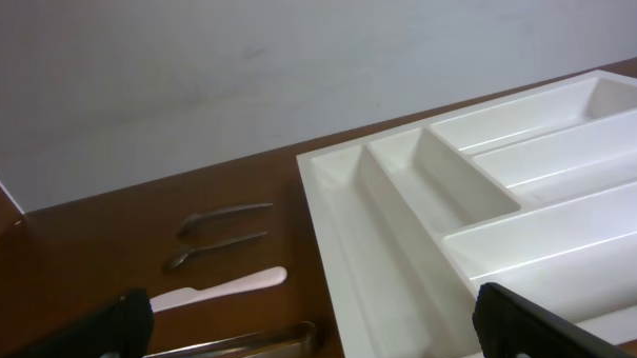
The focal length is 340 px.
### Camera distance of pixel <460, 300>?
23.3cm

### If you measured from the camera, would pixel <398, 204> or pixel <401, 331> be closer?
pixel <401, 331>

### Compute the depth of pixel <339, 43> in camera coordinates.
54.3cm

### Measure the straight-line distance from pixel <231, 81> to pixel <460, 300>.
46.8cm

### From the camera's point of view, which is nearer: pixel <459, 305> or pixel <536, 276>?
pixel <459, 305>

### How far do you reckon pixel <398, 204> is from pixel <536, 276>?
12.7cm

